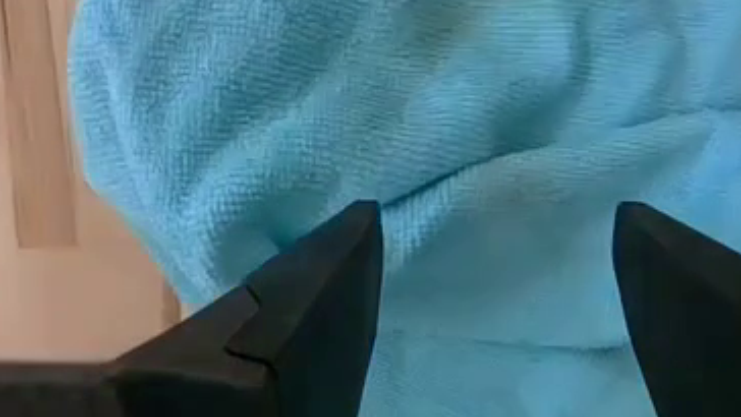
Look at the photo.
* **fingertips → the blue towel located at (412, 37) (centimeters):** 8.9
